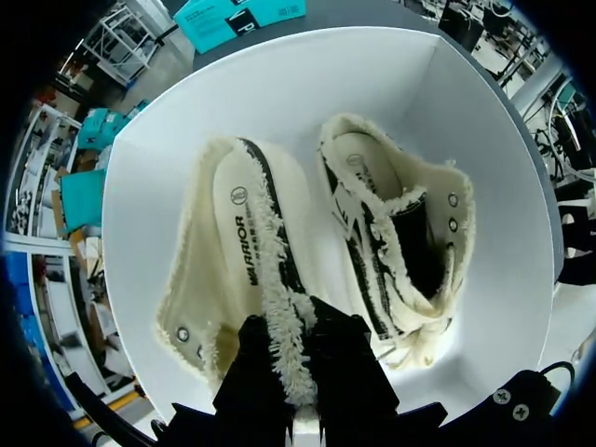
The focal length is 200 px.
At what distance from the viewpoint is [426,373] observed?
16.2cm

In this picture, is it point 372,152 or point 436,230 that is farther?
point 372,152

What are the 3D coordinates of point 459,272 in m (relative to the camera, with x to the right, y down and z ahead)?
(0.107, 0.030, 0.102)

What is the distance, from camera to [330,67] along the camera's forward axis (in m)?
0.116

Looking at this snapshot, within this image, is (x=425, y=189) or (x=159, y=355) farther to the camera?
(x=159, y=355)

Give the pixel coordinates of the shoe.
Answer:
[234, 242]

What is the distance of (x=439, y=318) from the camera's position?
0.325 feet

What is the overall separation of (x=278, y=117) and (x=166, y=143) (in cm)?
11.5

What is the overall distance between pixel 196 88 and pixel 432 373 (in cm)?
38.5

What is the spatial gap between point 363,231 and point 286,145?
146mm

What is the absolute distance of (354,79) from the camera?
0.434 feet

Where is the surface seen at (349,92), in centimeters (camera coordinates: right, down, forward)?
(4.4, -12.9, 15.0)

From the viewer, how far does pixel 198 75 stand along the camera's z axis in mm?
91

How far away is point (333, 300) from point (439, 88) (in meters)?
0.235

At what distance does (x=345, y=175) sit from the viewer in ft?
0.457

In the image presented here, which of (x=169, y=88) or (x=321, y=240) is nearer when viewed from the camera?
(x=169, y=88)

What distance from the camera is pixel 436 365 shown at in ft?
0.529

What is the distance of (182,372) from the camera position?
199mm
